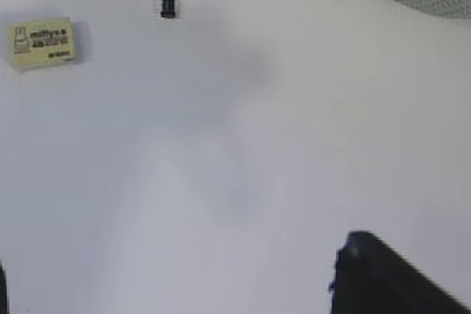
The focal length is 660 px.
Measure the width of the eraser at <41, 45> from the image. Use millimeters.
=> 32 millimeters or so.
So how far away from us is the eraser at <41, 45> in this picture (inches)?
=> I'd say 13.0 inches.
